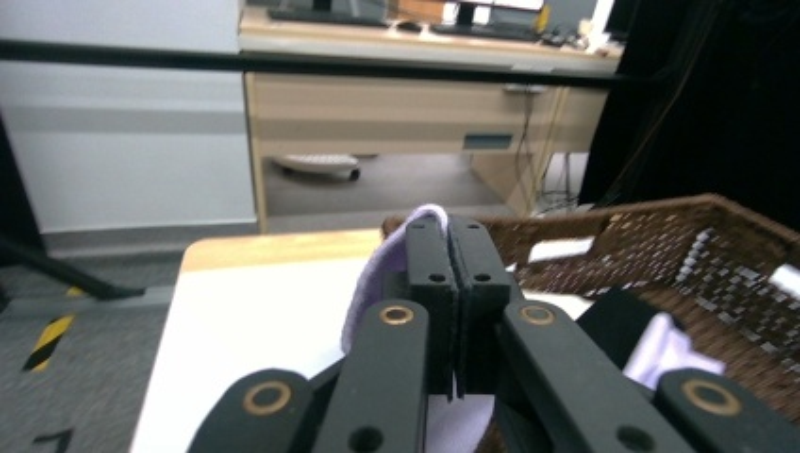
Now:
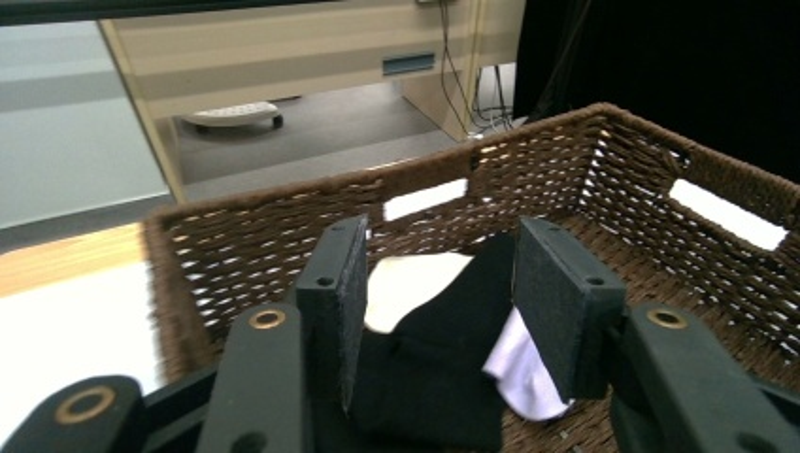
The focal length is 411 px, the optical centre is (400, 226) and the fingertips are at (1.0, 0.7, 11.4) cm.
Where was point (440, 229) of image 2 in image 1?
[566, 276]
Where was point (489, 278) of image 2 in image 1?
[610, 320]
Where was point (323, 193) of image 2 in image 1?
[495, 228]
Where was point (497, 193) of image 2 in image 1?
[614, 255]
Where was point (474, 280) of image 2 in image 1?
[596, 321]
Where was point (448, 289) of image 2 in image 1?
[579, 323]
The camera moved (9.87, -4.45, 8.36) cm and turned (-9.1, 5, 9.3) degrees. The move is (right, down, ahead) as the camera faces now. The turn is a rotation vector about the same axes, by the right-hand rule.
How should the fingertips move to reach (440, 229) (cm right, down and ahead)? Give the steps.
In image 1: (566, 276)
Lens distortion: small
Without the rotation = (566, 276) rotated by (9.1, -5, -9.3) degrees = (526, 186)
Shift in x = 526 − 440 = 86 px
Pixels from centre = 526 − 400 = 126 px
Depth = (focal length × move right − pixels from centre × move ahead) ÷ shift = (411 × 9.87 − 126 × 8.36) ÷ 86 = (4056.57 − 1053.36) ÷ 86 = 3003.21 ÷ 86 = 34.9 cm
Right of the camera = (x − centre x) × depth ÷ focal length = (440 − 400) × 34.9 ÷ 411 = 3.4 cm
Down from the camera = (y − centre y) × depth ÷ focal length = (229 − 226) × 34.9 ÷ 411 = 0.3 cm
From the fingertips = (right, down, depth) − fingertips = (3.4, 0.3, 34.9) − (1.0, 0.7, 11.4) = (2.4, -0.4, 23.5) cm
Would closing now pinch that exact spot? no
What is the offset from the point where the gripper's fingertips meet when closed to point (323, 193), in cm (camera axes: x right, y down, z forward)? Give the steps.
In image 1: (495, 228)
Lens distortion: small
Without the rotation = (495, 228) rotated by (9.1, -5, -9.3) degrees = (453, 150)
Shift in x = 453 − 323 = 130 px
Pixels from centre = 453 − 400 = 53 px
Depth = (focal length × move right − pixels from centre × move ahead) ÷ shift = (411 × 9.87 − 53 × 8.36) ÷ 130 = (4056.57 − 443.08) ÷ 130 = 3613.49 ÷ 130 = 27.8 cm
Right of the camera = (x − centre x) × depth ÷ focal length = (323 − 400) × 27.8 ÷ 411 = -5.2 cm
Down from the camera = (y − centre y) × depth ÷ focal length = (193 − 226) × 27.8 ÷ 411 = -2.2 cm
From the fingertips = (right, down, depth) − fingertips = (-5.2, -2.2, 27.8) − (1.0, 0.7, 11.4) = (-6.2, -2.9, 16.4) cm
Would closing now pinch that exact spot? no
